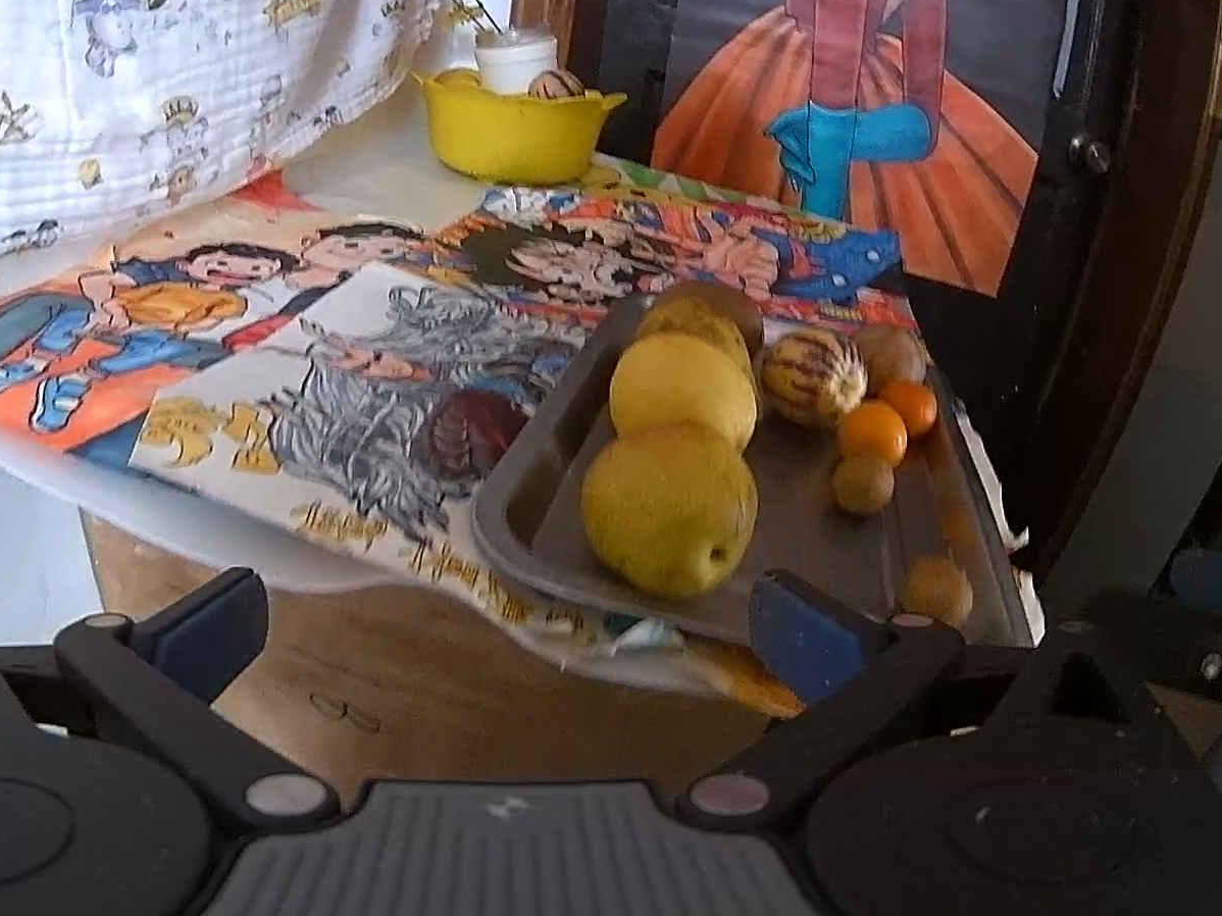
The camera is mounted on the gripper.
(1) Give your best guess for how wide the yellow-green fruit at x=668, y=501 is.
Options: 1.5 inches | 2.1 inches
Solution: 2.1 inches
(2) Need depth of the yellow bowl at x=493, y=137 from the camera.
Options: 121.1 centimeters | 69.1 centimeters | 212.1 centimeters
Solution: 69.1 centimeters
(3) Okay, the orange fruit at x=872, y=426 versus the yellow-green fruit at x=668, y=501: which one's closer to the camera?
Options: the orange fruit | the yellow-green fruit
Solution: the yellow-green fruit
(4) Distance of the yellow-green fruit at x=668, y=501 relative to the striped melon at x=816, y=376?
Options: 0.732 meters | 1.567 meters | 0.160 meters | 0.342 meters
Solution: 0.160 meters
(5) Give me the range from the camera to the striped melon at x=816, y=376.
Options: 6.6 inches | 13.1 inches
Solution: 13.1 inches
